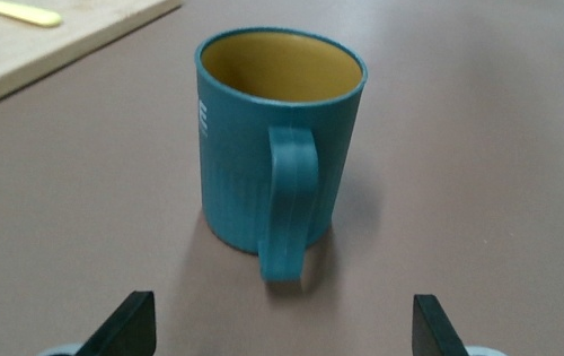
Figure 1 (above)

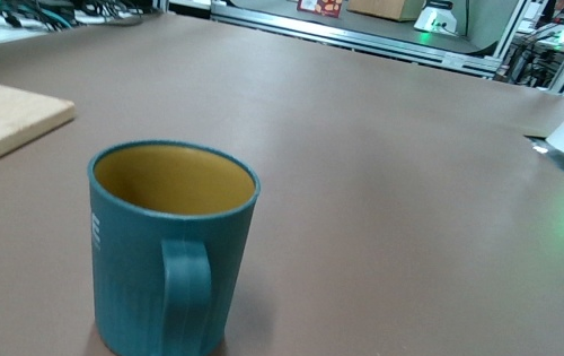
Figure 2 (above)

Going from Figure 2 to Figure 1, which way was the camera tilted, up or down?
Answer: down
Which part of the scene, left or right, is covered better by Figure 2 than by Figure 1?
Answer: right
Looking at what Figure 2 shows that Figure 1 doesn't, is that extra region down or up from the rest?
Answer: up
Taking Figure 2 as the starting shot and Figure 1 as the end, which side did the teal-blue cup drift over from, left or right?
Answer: left
